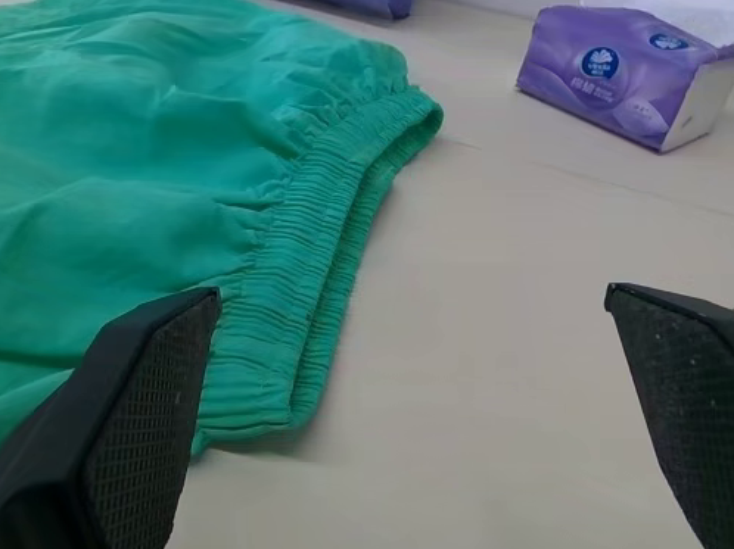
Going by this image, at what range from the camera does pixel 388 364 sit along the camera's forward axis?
0.578 feet

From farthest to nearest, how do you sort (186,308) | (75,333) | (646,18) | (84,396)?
1. (646,18)
2. (75,333)
3. (186,308)
4. (84,396)

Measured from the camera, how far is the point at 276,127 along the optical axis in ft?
0.790

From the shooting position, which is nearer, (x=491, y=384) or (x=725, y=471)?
(x=725, y=471)

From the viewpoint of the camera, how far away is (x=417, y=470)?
0.487ft

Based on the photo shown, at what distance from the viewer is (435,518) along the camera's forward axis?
137 mm

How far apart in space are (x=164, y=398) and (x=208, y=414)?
74 mm

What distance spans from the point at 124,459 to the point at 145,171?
0.631 ft

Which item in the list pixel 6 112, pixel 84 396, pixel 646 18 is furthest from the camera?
pixel 646 18

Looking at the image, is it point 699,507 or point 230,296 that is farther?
point 230,296

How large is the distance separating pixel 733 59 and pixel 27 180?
1.432 feet

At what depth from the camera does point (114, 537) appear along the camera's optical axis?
0.061 m

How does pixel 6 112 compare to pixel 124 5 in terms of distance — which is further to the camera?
pixel 124 5

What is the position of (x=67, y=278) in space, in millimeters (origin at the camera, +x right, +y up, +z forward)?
(-85, -1, 162)

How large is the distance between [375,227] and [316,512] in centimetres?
13.0

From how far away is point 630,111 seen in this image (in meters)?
0.387

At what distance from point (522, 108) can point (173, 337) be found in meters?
0.377

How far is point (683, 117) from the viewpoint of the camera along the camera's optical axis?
0.378 metres

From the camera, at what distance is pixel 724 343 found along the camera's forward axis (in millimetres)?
72

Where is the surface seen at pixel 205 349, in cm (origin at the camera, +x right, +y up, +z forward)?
(-2.7, -1.2, 9.5)

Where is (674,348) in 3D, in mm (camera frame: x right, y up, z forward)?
(44, -11, 83)

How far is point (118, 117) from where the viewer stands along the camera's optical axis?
24.1 centimetres

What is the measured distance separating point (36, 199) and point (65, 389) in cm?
13.4
